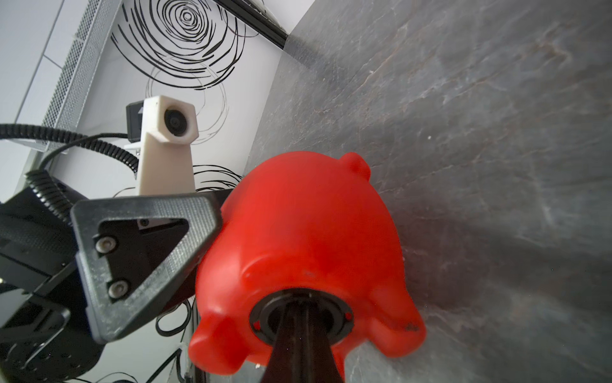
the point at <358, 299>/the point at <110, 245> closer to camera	The point at <358, 299>.
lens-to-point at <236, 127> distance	612 millimetres.
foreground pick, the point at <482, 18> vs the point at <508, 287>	The point at <508, 287>.
